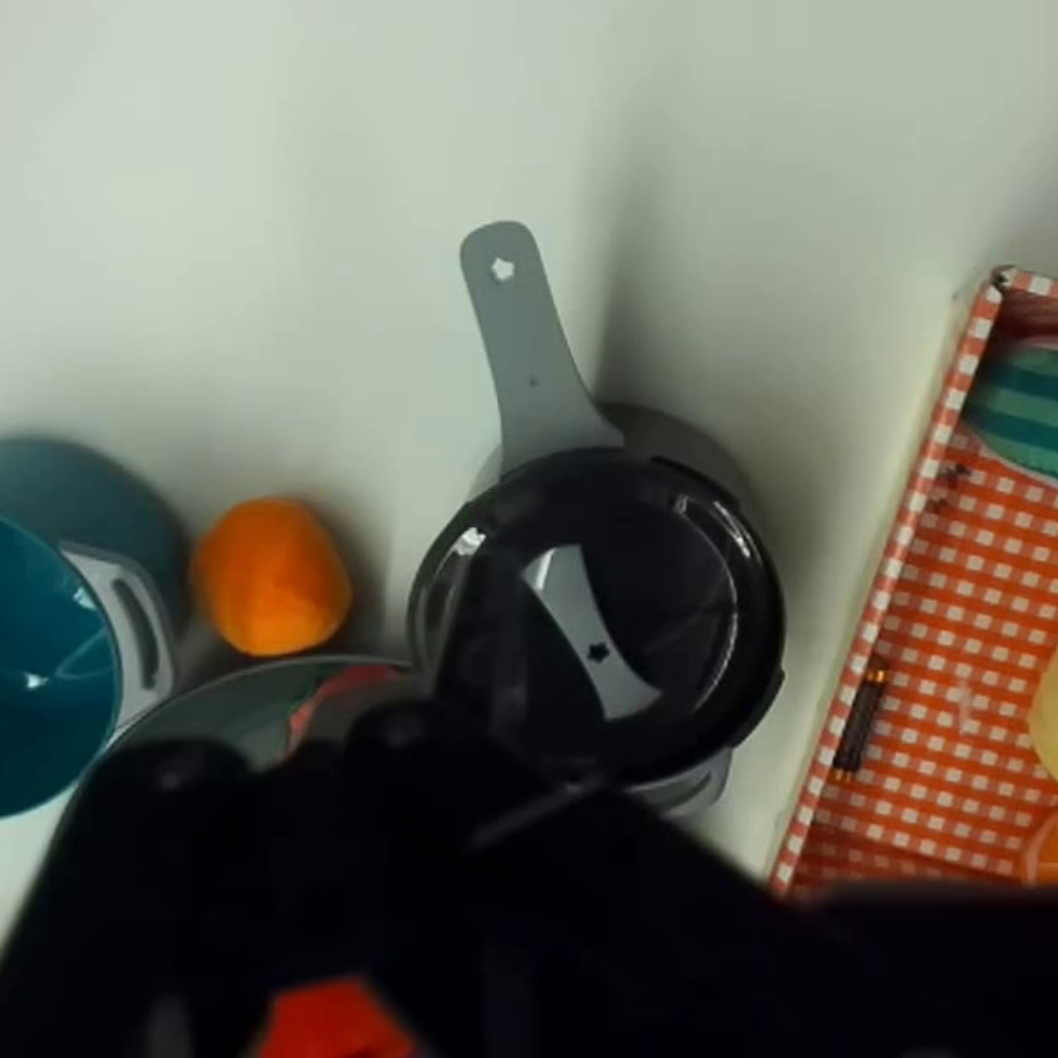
(1) The orange toy at 271,583 less wide than 10 cm?
Solution: yes
(2) Tell me how far into the scene the orange toy at 271,583 sits, measured from the camera. Give it in centimetres. Number only.
Solution: 44.0
